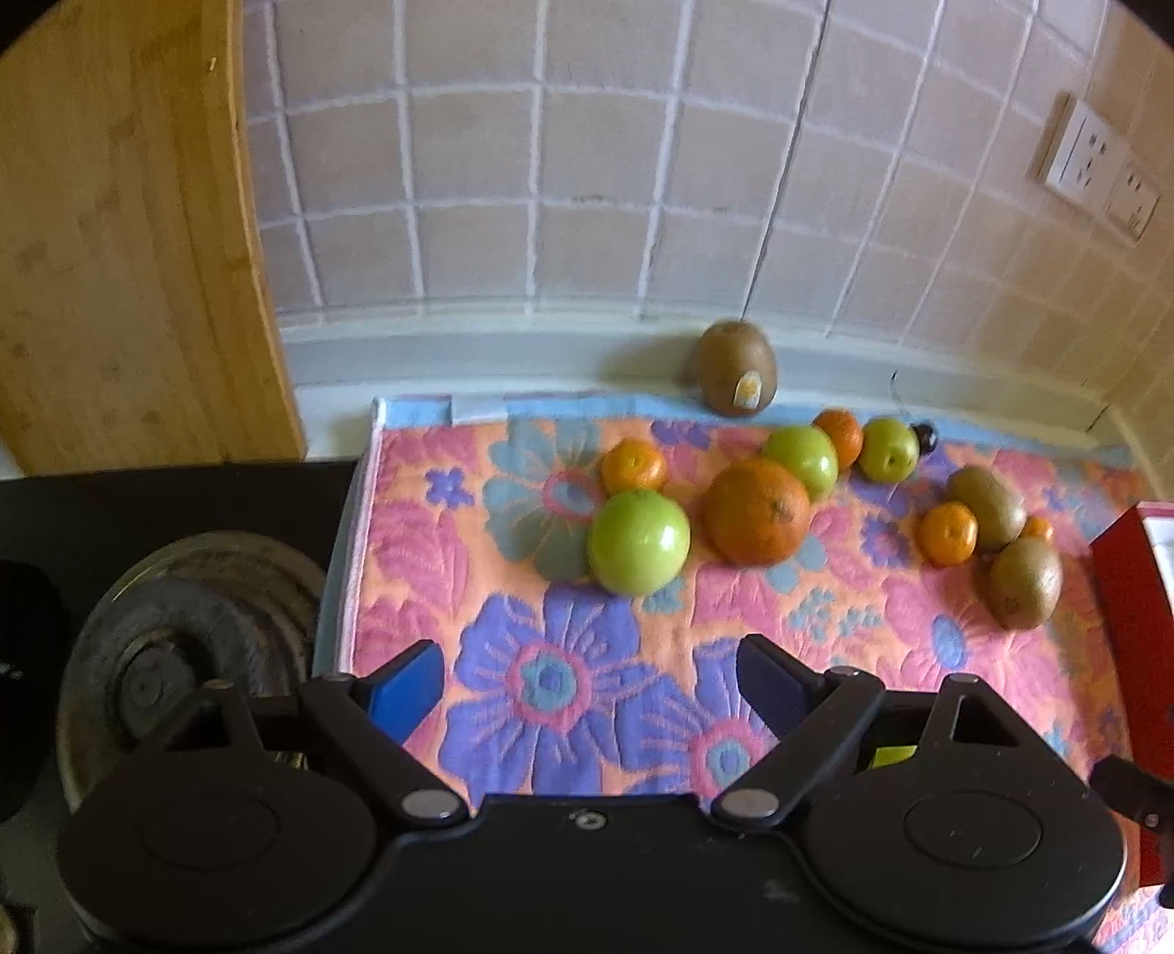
If this photo were flipped left to right, would the green round fruit at (890, 452) appear to the right or left of the green apple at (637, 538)?
Left.

If a scanner moves across this frame left to right, which of the green round fruit at (890, 452) or the green apple gets scanned earlier?
The green apple.

Pulling the wooden board at (140, 349) toward the side edge of the photo it's closest to: left or right?
Left.

If you had to point to where the wooden board at (140, 349) isn't, would you point left or right of centre?
Right.

